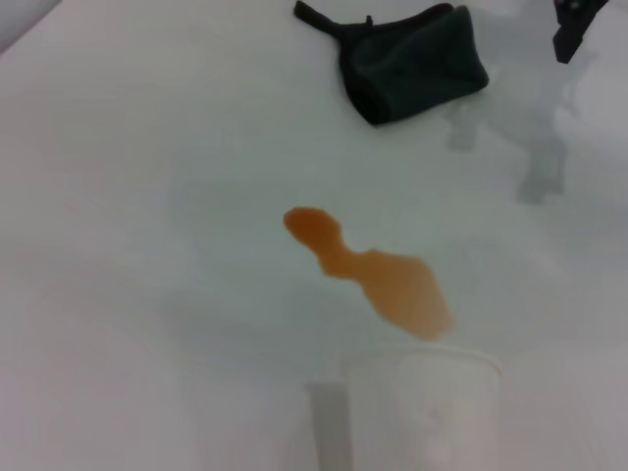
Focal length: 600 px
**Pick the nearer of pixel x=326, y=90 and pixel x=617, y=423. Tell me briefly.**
Pixel x=617, y=423, I think.

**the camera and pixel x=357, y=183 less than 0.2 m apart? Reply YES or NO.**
NO

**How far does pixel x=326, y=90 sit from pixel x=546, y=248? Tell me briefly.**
Roughly 0.193 m.

